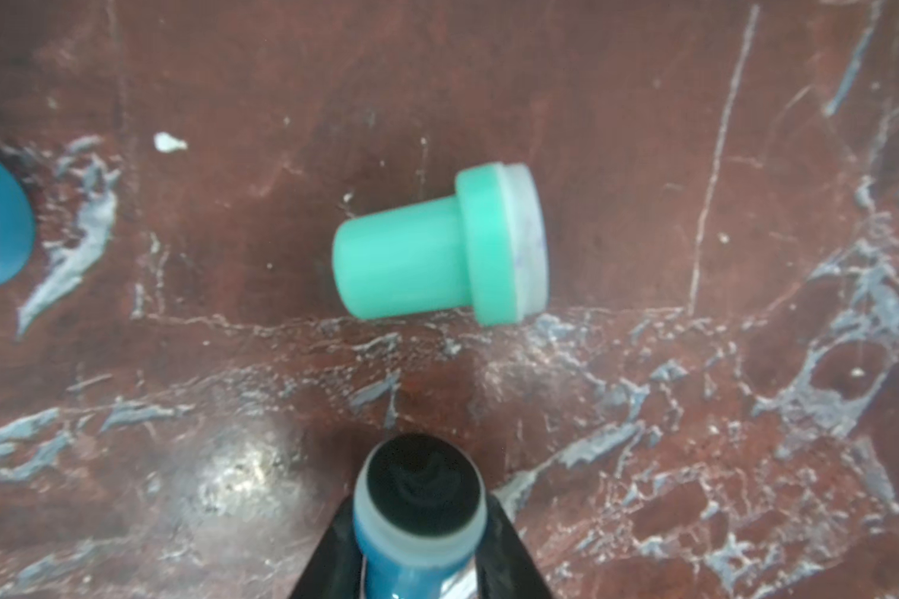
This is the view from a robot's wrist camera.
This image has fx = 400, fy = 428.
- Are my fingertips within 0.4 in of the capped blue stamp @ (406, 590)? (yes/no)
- no
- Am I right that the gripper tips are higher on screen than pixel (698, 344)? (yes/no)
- no
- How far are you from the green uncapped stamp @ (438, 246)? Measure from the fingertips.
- 64 mm
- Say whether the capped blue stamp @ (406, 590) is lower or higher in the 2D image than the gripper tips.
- lower
